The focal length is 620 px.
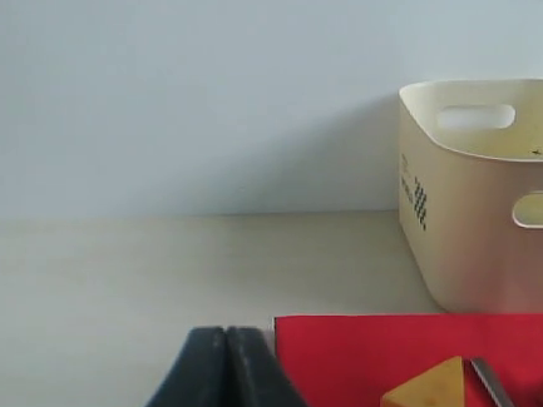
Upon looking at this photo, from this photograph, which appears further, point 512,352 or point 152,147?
point 152,147

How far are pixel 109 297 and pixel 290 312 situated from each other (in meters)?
0.164

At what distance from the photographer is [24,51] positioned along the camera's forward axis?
24.73 inches

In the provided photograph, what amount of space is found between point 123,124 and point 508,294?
41.3 cm

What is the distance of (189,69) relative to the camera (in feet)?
2.099

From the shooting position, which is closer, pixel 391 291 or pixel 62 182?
pixel 391 291

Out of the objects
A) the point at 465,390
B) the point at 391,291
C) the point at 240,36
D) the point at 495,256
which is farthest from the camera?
the point at 240,36

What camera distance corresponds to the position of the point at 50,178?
684mm

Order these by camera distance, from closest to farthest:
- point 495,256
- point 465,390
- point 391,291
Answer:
point 465,390, point 495,256, point 391,291

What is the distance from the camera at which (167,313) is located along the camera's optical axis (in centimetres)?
52.5

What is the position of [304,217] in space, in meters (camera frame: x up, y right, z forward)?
(-0.016, 0.037, 0.703)

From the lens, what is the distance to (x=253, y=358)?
101 mm

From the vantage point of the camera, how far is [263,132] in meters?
0.669

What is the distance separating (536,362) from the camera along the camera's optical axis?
1.482ft

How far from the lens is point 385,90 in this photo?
2.150ft

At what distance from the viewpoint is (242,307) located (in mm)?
532

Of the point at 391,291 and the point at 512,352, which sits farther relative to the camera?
the point at 391,291

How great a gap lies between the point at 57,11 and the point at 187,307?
0.328 meters

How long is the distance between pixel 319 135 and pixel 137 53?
211 mm

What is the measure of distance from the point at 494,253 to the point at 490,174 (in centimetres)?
6.7

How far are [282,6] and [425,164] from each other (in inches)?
8.54

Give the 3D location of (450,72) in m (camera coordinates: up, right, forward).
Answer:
(0.135, 0.182, 0.652)

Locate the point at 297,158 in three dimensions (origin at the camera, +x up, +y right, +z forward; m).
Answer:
(0.050, 0.029, 0.682)
